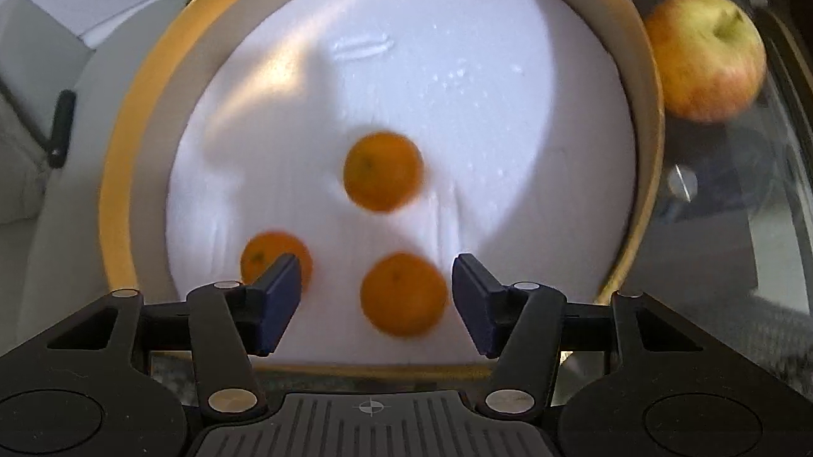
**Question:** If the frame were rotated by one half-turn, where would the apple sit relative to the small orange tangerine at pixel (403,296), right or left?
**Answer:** left

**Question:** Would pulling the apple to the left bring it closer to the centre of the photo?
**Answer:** yes

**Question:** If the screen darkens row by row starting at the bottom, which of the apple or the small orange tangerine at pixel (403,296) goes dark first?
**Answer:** the small orange tangerine

